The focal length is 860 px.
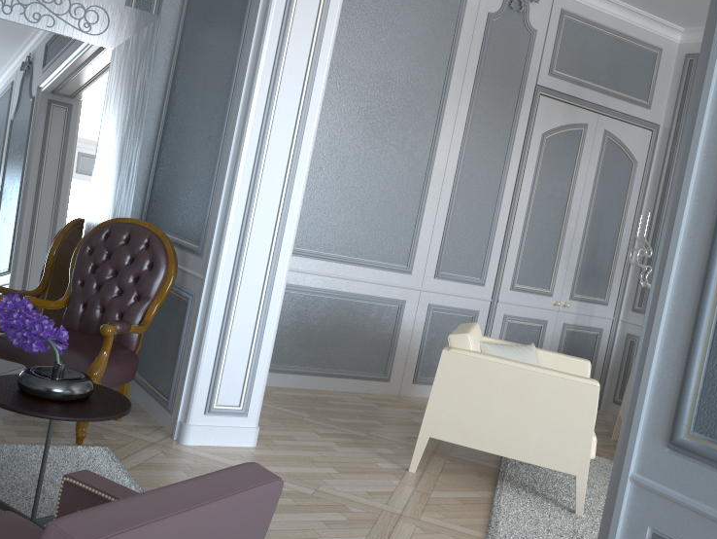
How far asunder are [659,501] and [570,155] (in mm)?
4376

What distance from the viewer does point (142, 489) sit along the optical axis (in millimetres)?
2862

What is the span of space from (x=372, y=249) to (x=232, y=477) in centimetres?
377

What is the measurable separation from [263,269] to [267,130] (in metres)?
0.57

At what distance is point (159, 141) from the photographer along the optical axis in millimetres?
4154

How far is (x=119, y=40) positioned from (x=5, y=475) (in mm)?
2137

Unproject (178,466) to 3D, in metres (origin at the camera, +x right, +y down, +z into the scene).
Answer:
(-0.67, 0.73, 3.20)

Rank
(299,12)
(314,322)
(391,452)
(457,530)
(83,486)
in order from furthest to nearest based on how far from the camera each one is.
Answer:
(314,322) → (391,452) → (299,12) → (457,530) → (83,486)

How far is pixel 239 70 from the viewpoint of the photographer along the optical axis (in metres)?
3.48

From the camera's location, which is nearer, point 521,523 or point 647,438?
point 647,438

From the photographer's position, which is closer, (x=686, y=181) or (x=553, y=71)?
(x=686, y=181)

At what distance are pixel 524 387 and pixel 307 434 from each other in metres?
1.02

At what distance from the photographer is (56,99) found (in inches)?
151

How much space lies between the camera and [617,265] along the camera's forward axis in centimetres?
618

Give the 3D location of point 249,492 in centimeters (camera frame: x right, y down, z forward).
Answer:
(-16, 33, 129)

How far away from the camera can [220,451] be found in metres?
3.47

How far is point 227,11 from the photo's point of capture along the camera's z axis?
3672 millimetres

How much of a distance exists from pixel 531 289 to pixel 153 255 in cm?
297

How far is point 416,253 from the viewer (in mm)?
5218

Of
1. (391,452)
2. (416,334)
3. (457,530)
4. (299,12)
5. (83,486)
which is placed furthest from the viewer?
(416,334)

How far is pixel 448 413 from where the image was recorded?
3.75m

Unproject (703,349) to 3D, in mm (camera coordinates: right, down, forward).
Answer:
(622, 143, 1596)

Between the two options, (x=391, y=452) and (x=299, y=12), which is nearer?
(x=299, y=12)
